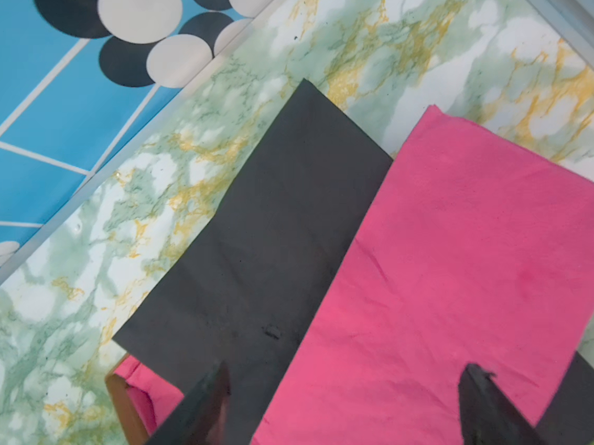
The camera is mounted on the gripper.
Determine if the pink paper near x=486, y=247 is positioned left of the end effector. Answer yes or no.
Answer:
No
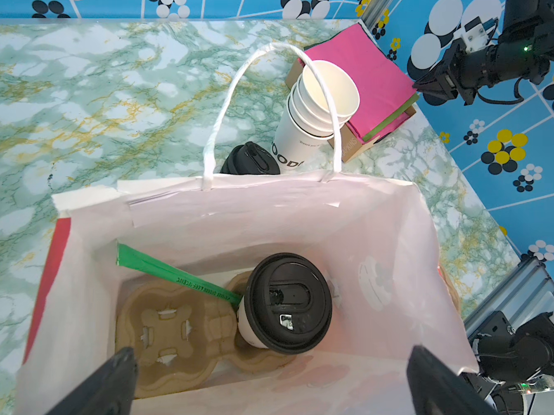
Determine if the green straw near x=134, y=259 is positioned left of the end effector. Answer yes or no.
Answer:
Yes
